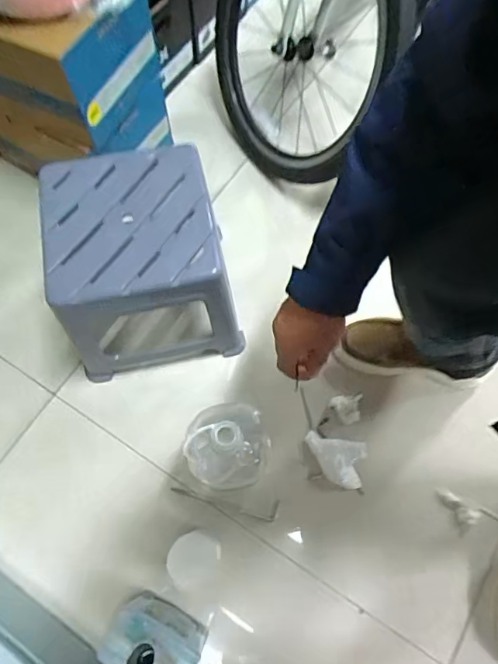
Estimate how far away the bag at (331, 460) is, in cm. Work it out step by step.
Endpoints: (304, 440), (366, 455)
Real size ≈ 10.9 cm
Size in the image = √((366 − 304)² + (455 − 440)²) = 64 px
Focal length ≈ 470 px
Depth = focal length × real size ÷ size in the image = 470 × 10.9 ÷ 64 = 80.0 cm
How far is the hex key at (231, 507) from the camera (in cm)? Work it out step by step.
Endpoints: (171, 491), (279, 505)
Real size ≈ 18.1 cm
Size in the image = √((279 − 171)² + (505 − 491)²) = 109 px
Depth = focal length × real size ÷ size in the image = 470 × 18.1 ÷ 109 = 78.0 cm
